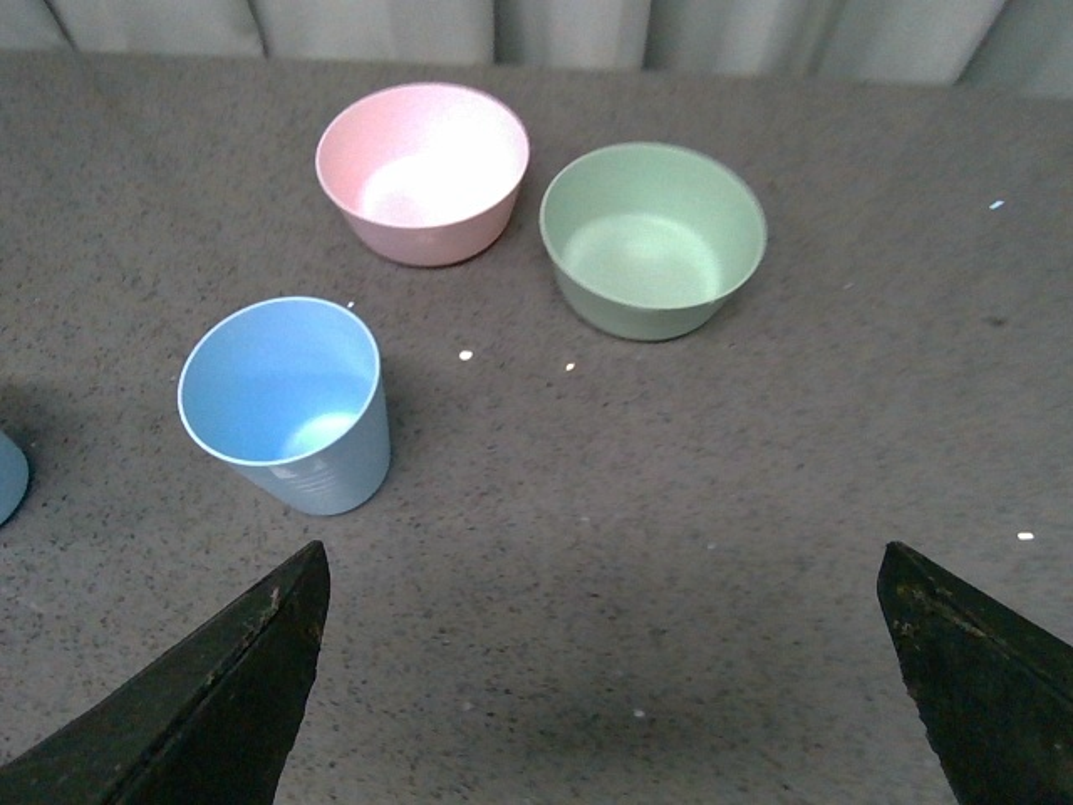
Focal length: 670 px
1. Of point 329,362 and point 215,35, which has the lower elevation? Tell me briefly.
Point 215,35 is lower.
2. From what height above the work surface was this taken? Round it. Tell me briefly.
The camera is at 30 cm.
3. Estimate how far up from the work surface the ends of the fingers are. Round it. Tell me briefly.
I'd estimate 20 cm.
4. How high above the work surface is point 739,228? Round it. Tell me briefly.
It's 3 cm up.
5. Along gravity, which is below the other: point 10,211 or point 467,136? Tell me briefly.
It's point 10,211.
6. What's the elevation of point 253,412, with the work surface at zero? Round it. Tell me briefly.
It's 4 cm up.
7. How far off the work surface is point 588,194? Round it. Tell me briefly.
Its height is 3 cm.
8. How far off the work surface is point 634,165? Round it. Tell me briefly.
It's 4 cm up.
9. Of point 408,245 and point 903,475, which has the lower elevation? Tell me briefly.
It's point 903,475.
